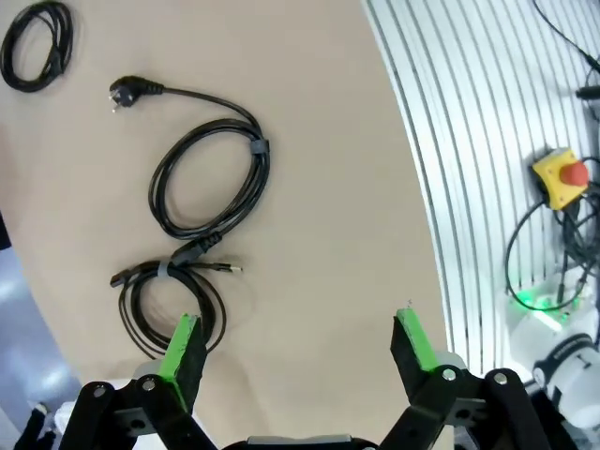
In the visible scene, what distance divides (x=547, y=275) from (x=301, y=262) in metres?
0.494

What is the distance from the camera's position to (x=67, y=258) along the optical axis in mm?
404

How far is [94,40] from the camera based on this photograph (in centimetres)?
32.5

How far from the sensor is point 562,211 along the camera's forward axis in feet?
1.576

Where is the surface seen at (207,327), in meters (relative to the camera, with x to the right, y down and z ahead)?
(-0.113, 0.118, 0.398)

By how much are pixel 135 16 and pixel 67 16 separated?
11.4cm

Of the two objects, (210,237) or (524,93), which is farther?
(524,93)

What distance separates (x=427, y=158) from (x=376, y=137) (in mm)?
185

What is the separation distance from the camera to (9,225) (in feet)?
1.302

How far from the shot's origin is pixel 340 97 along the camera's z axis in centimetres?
33.6

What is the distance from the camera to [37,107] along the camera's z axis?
1.143ft

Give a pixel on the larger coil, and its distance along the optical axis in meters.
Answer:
(211, 179), 0.365 meters

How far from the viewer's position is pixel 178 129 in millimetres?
352

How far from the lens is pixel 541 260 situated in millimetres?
518

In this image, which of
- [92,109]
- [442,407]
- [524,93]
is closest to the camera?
[442,407]

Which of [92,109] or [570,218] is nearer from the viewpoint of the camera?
[92,109]

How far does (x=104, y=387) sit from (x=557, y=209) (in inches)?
23.56

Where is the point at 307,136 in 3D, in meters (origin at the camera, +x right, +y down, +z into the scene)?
(0.008, -0.100, 0.348)
